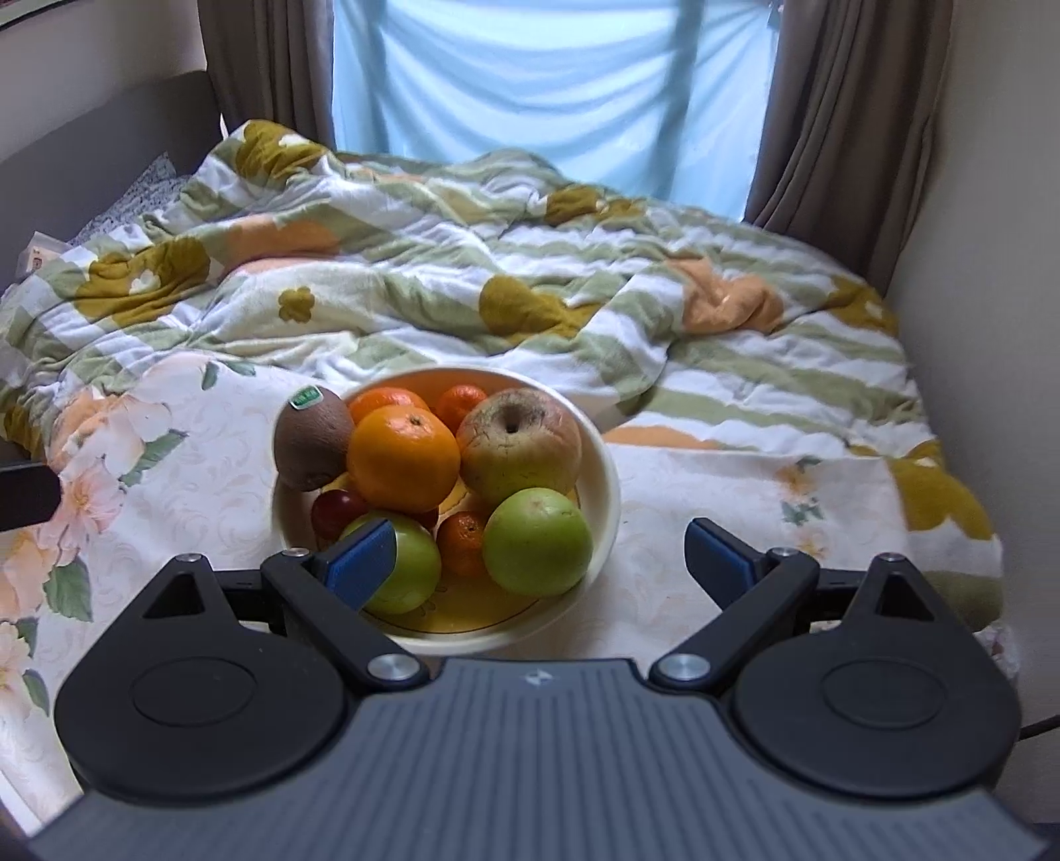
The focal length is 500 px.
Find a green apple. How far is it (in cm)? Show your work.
Pixel: (535, 539)
Endpoints: (537, 487), (537, 597)
Size in the image = 597 - 487 = 110 px
Real size ≈ 5.1 cm
Distance from the camera = focal length · real size / size in the image = 500 · 5.1 / 110 = 23.2 cm
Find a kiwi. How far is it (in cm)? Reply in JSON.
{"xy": [315, 426], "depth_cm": 24.0}
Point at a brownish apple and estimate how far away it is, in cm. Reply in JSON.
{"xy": [521, 440], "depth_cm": 25.0}
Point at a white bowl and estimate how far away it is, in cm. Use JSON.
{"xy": [597, 482], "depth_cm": 28.0}
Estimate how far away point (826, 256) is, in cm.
104.4
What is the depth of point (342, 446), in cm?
24.2
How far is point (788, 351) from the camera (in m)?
0.731
